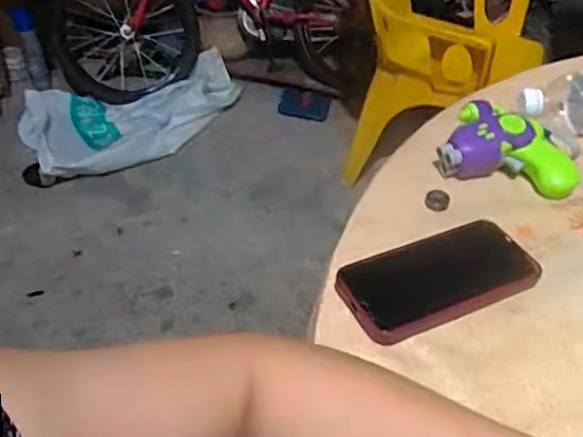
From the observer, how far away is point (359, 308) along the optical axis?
1.514 feet

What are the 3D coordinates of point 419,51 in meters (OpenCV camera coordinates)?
(0.307, -0.400, 1.454)

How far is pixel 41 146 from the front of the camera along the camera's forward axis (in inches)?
65.86

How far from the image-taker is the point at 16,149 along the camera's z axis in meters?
1.671

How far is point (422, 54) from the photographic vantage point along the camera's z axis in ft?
4.791

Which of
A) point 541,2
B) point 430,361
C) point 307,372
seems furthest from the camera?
point 541,2

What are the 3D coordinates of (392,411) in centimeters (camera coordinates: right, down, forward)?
(6.0, 11.4, 36.1)

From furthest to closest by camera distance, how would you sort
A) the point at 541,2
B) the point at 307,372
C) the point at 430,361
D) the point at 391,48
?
the point at 541,2 → the point at 391,48 → the point at 430,361 → the point at 307,372

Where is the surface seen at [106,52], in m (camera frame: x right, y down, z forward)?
(-0.582, -0.522, 1.908)

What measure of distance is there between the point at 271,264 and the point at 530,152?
37.95 inches

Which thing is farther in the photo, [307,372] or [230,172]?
[230,172]

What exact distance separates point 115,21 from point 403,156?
1414 mm

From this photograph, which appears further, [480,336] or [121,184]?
[121,184]

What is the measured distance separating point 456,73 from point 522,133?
868 millimetres

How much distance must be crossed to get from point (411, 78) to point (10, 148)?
3.609 feet

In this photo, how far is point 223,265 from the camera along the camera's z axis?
59.15 inches

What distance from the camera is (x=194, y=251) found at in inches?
60.22

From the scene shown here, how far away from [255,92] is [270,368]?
65.72 inches

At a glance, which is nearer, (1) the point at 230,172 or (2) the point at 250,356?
(2) the point at 250,356

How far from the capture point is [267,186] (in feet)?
5.658

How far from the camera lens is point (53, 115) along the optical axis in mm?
1738

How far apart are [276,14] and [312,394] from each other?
5.619 feet

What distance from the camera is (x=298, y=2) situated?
6.212 ft
